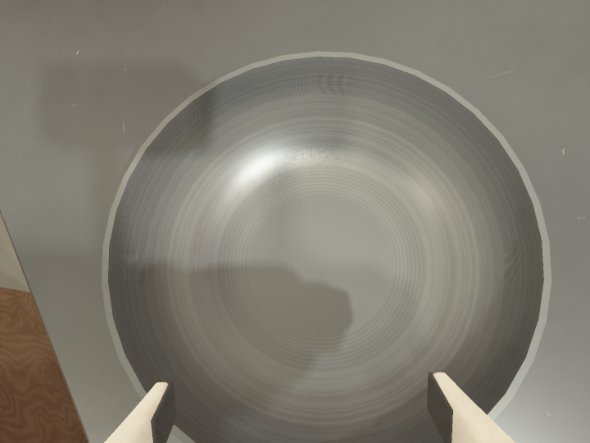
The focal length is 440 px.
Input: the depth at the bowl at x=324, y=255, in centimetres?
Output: 23.9 cm.
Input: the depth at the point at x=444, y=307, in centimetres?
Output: 21.9 cm.
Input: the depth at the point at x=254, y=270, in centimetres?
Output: 24.0 cm.
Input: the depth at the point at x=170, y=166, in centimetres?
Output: 22.7 cm.
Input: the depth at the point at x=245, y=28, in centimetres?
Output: 28.7 cm.
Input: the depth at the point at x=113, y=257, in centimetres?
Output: 20.1 cm.
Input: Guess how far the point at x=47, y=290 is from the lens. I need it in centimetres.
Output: 24.9 cm.
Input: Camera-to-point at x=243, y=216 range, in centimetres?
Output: 24.7 cm.
